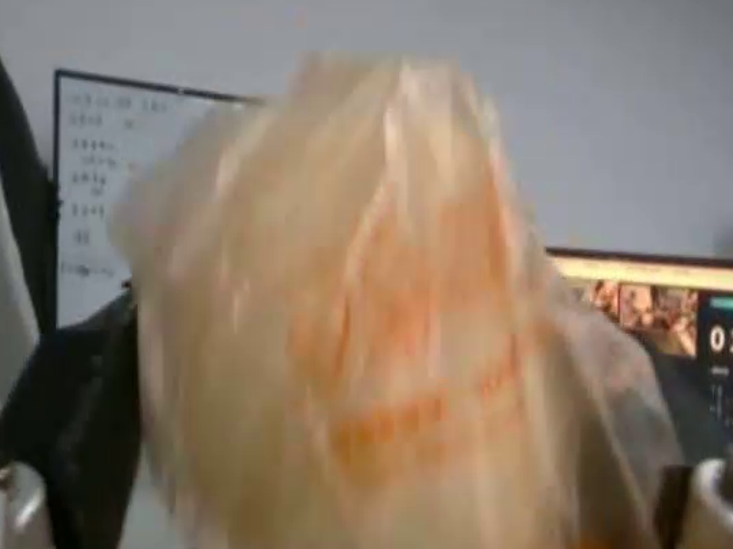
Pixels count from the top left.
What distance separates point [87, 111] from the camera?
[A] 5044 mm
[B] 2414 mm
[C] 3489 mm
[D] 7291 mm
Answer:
[B] 2414 mm
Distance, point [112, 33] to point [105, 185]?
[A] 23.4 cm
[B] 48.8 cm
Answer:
[B] 48.8 cm
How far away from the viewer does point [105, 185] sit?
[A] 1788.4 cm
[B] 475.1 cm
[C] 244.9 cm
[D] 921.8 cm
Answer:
[C] 244.9 cm
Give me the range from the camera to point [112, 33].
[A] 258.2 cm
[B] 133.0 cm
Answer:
[A] 258.2 cm
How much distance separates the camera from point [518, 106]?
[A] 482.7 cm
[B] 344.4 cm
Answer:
[B] 344.4 cm
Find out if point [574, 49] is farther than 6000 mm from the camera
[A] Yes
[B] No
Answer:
[B] No
